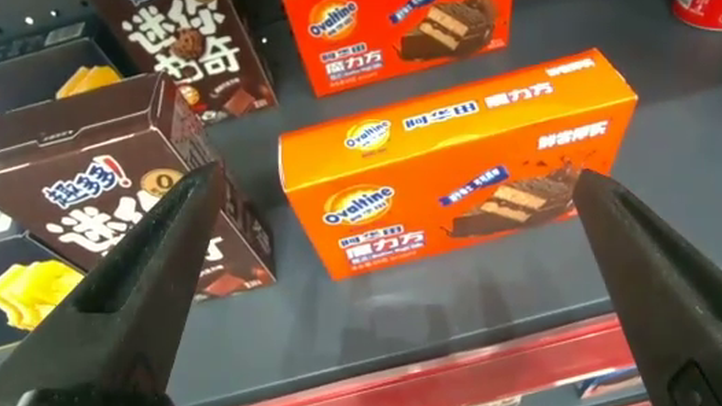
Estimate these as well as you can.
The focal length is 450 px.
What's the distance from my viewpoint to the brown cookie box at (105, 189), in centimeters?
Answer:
20.2
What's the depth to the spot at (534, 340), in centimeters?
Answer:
25.5
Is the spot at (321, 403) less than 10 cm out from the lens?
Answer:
no
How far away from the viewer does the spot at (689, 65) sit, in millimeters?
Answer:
351
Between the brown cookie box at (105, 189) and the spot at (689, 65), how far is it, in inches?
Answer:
16.3
